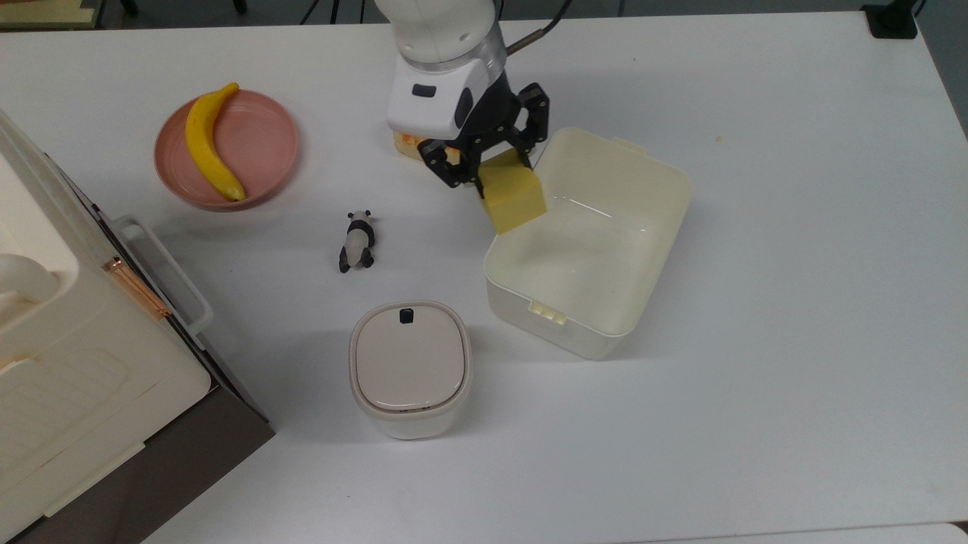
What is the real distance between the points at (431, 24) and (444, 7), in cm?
1.7
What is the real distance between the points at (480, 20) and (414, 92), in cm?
7.8
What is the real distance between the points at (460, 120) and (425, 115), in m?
0.03
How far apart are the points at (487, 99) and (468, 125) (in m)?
0.03
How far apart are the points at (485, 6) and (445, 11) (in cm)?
4.9
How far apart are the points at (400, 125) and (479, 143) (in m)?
0.12
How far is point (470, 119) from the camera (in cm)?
61.0
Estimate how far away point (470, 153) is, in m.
0.67
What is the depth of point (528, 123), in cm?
71.0
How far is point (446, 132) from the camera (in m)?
0.55
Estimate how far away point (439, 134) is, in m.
0.55
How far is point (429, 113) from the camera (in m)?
0.55
